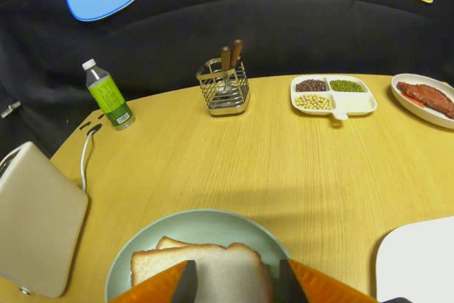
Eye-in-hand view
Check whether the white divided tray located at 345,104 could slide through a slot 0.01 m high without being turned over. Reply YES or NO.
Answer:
NO
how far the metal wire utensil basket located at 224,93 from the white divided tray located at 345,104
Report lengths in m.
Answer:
0.232
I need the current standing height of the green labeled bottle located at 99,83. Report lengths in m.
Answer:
0.205
